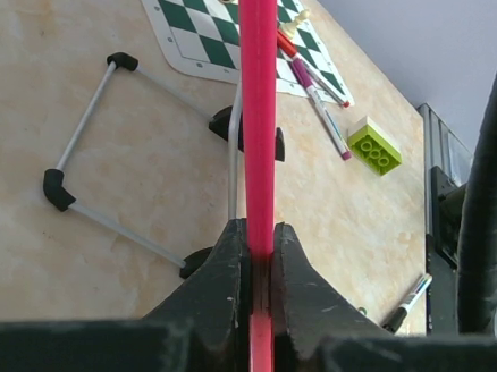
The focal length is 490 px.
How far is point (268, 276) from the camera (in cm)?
11.5
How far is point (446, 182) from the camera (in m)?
0.759
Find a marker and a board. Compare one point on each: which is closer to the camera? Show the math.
Marker: pixel (300, 73), depth ≈ 59.9 cm
Board: pixel (193, 22), depth ≈ 49.8 cm
Compare the depths: 49.8 < 59.9
Closer to the camera: board
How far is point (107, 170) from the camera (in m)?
0.321
